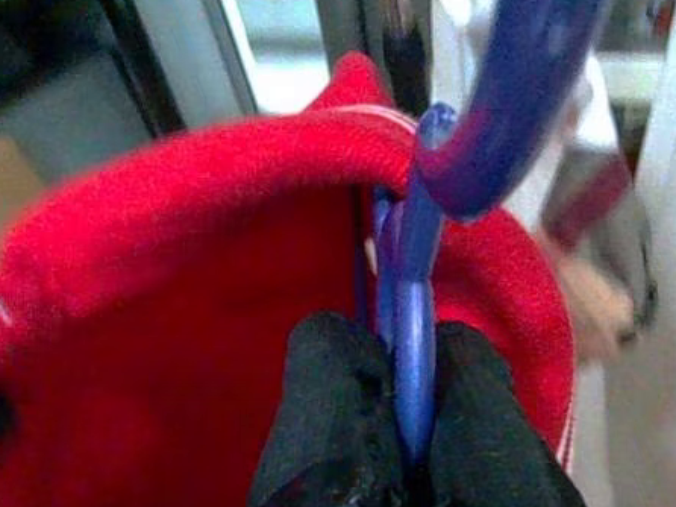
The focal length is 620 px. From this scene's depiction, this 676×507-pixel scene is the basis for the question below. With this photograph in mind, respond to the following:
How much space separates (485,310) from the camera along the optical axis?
109mm

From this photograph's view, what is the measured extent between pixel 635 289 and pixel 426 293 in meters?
0.222

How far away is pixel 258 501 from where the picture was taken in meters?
0.059

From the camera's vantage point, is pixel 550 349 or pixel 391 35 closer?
pixel 550 349

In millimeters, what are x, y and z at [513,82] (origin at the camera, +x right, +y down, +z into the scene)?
(17, -16, 58)

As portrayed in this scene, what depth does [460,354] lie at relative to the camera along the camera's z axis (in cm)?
7.6

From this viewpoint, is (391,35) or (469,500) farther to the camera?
(391,35)

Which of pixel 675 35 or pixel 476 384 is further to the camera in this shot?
pixel 675 35

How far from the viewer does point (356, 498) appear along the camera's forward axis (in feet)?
0.186

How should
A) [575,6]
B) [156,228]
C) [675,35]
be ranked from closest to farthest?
1. [575,6]
2. [156,228]
3. [675,35]

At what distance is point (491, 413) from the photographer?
6.7 cm

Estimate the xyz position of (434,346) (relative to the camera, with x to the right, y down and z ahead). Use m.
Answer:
(0.012, 0.011, 0.074)

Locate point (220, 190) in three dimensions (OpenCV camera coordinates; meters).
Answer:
(-0.017, -0.009, 0.091)

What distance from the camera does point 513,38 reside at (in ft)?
0.191

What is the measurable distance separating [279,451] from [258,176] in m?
0.042

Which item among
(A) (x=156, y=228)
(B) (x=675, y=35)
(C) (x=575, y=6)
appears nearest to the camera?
(C) (x=575, y=6)

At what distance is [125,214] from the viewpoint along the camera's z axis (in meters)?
0.093

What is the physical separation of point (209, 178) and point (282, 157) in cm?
1.1

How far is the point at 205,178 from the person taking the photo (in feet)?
0.297

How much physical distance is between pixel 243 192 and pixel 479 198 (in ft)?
0.137

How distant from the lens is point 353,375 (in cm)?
7.0
